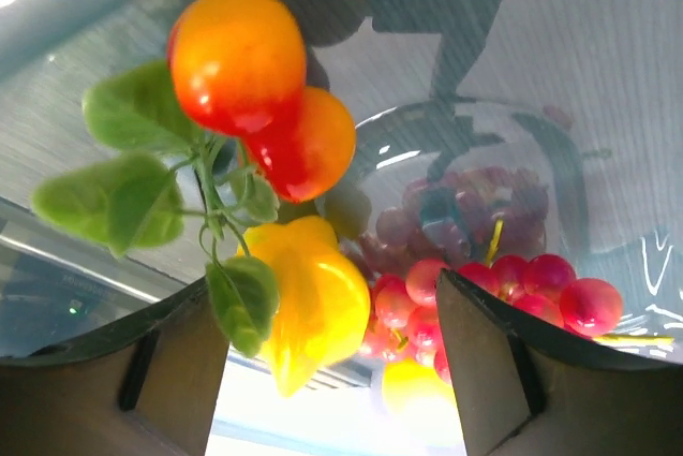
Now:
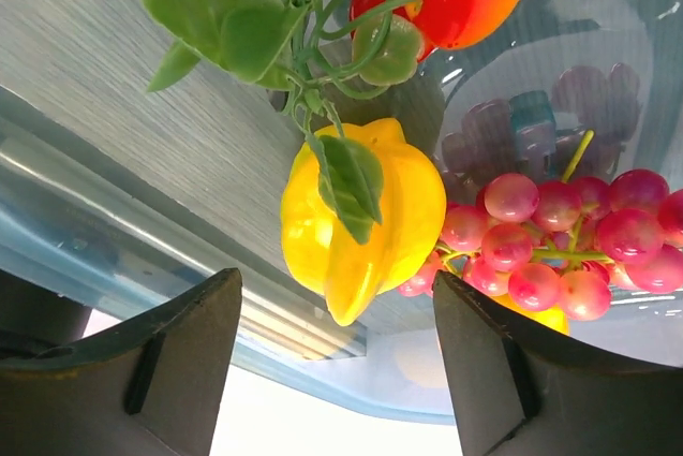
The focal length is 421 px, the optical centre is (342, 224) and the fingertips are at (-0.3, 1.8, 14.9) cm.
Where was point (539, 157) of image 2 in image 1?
[455, 244]
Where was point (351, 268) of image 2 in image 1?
[275, 355]
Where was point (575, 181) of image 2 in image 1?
[497, 261]
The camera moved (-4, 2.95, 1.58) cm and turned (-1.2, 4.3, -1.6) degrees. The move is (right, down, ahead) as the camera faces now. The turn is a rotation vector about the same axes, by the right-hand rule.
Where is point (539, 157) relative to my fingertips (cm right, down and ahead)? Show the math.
Match in image 1: (455, 244)
Lens distortion: small
With the camera's turn undone = (455, 244) rotated by (1.2, -4.3, 1.6) degrees = (421, 238)
Parallax in x = 421 − 539 = -118 px
Pixels from centre = 421 − 342 = 79 px
Depth = (focal length × move right − pixels from centre × move ahead) / parallax = (421 × (-4) − 79 × 1.58) / (-118) = (-1684 − 124.82) / (-118) = -1808.82 / (-118) = 15.3 cm
Right of the camera = (x − centre x) × depth / focal length = (539 − 342) × 15.3 / 421 = 7.2 cm
Down from the camera = (y − centre y) × depth / focal length = (157 − 224) × 15.3 / 421 = -2.4 cm
From the fingertips = (right, down, depth) − fingertips = (7.2, -2.4, 15.3) − (-0.3, 1.8, 14.9) = (7.5, -4.2, 0.4) cm
Would the fingertips close on that exact spot? no
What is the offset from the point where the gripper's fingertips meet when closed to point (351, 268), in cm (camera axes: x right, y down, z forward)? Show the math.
Match in image 1: (275, 355)
Lens distortion: small
With the camera's turn undone = (275, 355) rotated by (1.2, -4.3, 1.6) degrees = (239, 345)
Parallax in x = 239 − 351 = -112 px
Pixels from centre = 239 − 342 = -103 px
Depth = (focal length × move right − pixels from centre × move ahead) / parallax = (421 × (-4) − (-103) × 1.58) / (-112) = (-1684 − (-162.74)) / (-112) = -1521.26 / (-112) = 13.6 cm
Right of the camera = (x − centre x) × depth / focal length = (351 − 342) × 13.6 / 421 = 0.3 cm
Down from the camera = (y − centre y) × depth / focal length = (268 − 224) × 13.6 / 421 = 1.4 cm
From the fingertips = (right, down, depth) − fingertips = (0.3, 1.4, 13.6) − (-0.3, 1.8, 14.9) = (0.6, -0.4, -1.3) cm
Would the fingertips close on that exact spot? maybe
